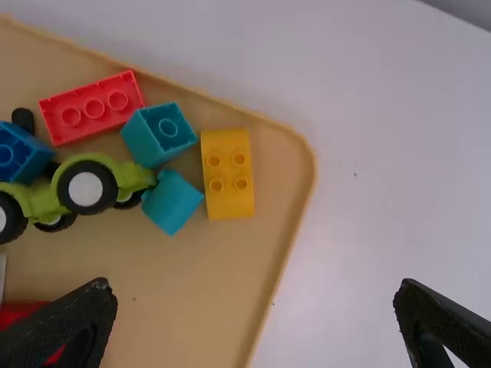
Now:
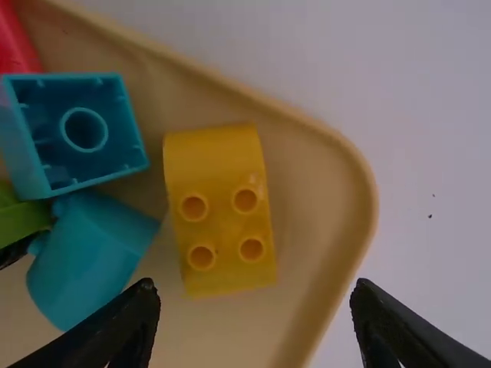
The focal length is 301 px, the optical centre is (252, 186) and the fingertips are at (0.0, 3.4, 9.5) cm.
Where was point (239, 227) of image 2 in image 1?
[236, 173]
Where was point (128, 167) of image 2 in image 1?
[189, 141]
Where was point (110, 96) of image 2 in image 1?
[174, 112]
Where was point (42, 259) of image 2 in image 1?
[151, 200]
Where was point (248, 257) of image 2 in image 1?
[239, 188]
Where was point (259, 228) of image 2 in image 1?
[246, 174]
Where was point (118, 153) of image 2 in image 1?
[183, 136]
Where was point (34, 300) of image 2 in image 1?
[153, 221]
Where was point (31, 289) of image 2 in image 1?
[150, 215]
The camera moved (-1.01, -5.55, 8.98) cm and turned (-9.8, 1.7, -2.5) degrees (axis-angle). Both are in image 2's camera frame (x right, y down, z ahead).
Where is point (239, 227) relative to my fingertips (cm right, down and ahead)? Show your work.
In image 1: (236, 173)
Lens distortion: small
Without the rotation = (236, 173) rotated by (9.8, -1.7, 2.5) degrees = (228, 120)
Shift in y = 120 - 227 = -107 px
Pixels from centre = 120 - 186 = -66 px
Depth = (focal length · move down - pixels from centre · move ahead) / shift = (301 · (-5.55) - (-66) · 8.98) / (-107) = (-1670.55 - (-592.68)) / (-107) = -1077.87 / (-107) = 10.1 cm
Right of the camera = (x - centre x) · depth / focal length = (239 - 252) · 10.1 / 301 = -0.4 cm
Down from the camera = (y - centre y) · depth / focal length = (227 - 186) · 10.1 / 301 = 1.4 cm
Offset = (right, down, depth) - fingertips = (-0.4, 1.4, 10.1) - (0.0, 3.4, 9.5) = (-0.4, -2.0, 0.6) cm
Is that point where the fingertips would close? maybe
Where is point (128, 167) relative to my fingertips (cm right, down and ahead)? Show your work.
In image 1: (189, 141)
Lens distortion: small
Without the rotation = (189, 141) rotated by (9.8, -1.7, 2.5) degrees = (180, 83)
Shift in y = 83 - 167 = -84 px
Pixels from centre = 83 - 186 = -103 px
Depth = (focal length · move down - pixels from centre · move ahead) / shift = (301 · (-5.55) - (-103) · 8.98) / (-84) = (-1670.55 - (-924.94)) / (-84) = -745.61 / (-84) = 8.9 cm
Right of the camera = (x - centre x) · depth / focal length = (128 - 252) · 8.9 / 301 = -3.7 cm
Down from the camera = (y - centre y) · depth / focal length = (167 - 186) · 8.9 / 301 = -0.6 cm
Offset = (right, down, depth) - fingertips = (-3.7, -0.6, 8.9) - (0.0, 3.4, 9.5) = (-3.7, -4.0, -0.6) cm
Is that point where the fingertips would close? no
